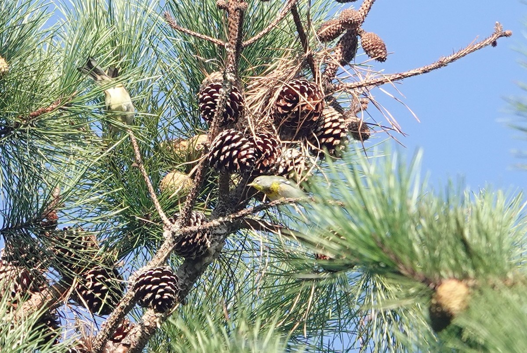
- what is distance of the brown pine cone seen at 298,106 to the camera
(A) 0.3 meters (B) 0.6 meters (C) 0.1 meters (D) 1.3 meters
- D
- The small bird seen at 111,93 is how far from the bare twig seen at 426,68?
(A) 1.0 meters (B) 1.5 meters (C) 0.4 meters (D) 0.6 meters
- C
- Less than 1.7 meters from the camera: is that where the spot at 30,191 is?
(A) No (B) Yes
- B
